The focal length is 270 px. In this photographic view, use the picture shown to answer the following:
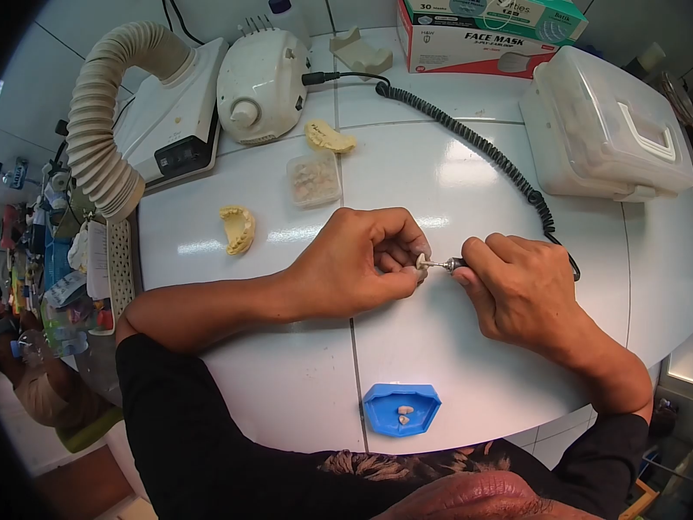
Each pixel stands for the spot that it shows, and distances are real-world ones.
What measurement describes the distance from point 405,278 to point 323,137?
0.576 feet

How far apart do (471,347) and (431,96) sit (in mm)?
301

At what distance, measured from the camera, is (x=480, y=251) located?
0.667 ft

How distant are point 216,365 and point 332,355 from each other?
16.8 centimetres

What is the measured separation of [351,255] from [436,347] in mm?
144

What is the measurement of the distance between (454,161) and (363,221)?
0.475 ft

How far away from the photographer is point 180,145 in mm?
252

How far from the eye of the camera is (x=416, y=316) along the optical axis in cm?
26.3

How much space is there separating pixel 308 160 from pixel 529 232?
26.6 cm

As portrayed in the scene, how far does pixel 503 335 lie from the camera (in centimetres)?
19.6

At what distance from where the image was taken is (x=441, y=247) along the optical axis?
26.1 cm

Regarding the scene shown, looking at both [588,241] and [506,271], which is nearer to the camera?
[506,271]

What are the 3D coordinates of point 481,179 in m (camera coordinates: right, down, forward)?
(0.147, -0.089, 0.257)

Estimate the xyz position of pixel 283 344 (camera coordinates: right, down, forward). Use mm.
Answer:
(-73, 96, 288)

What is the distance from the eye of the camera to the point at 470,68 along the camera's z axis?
0.252 m

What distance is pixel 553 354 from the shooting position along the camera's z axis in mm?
179

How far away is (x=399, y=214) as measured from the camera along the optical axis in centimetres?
21.5

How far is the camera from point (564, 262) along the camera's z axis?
18.1 centimetres

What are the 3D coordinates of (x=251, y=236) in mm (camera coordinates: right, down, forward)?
(-105, -25, 280)
